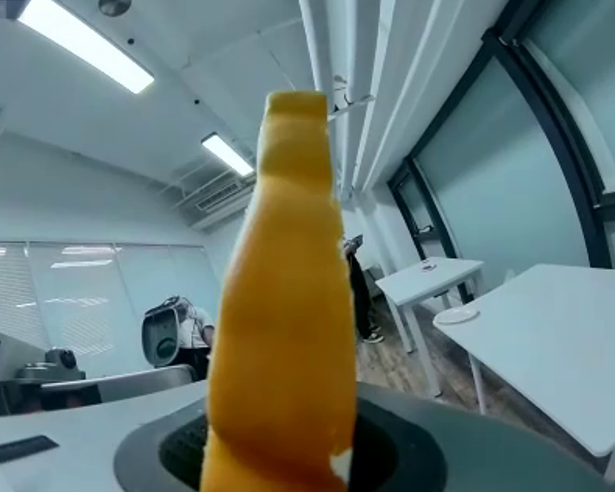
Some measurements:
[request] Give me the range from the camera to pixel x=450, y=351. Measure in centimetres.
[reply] ~178.4 cm
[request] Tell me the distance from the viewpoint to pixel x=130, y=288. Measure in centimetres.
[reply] ~249.0 cm
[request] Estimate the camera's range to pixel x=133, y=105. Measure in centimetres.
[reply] ~195.1 cm
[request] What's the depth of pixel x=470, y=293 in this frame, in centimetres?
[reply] ~225.7 cm
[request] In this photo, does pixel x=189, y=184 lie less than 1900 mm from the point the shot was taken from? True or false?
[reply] false
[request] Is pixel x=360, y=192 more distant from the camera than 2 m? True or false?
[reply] true
